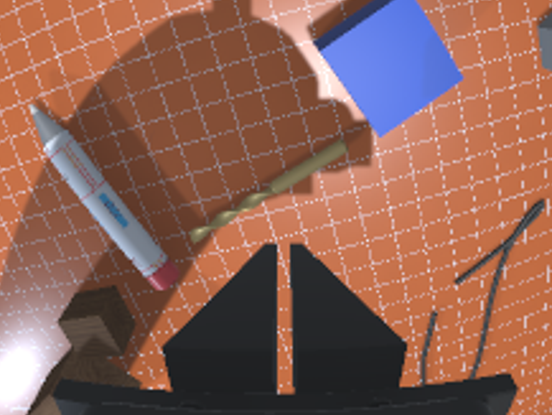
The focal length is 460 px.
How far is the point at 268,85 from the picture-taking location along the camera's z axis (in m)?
0.183

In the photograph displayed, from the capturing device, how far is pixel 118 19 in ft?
0.561

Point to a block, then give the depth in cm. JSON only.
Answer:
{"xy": [390, 59], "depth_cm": 14.3}

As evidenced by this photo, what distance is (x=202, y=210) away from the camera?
0.207 m

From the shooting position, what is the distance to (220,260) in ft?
0.718

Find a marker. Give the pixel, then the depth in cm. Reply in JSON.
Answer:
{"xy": [103, 202], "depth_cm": 19.2}

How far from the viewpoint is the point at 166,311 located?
23.3 cm

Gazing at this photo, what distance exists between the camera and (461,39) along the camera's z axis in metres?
0.173

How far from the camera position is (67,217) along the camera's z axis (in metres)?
0.211
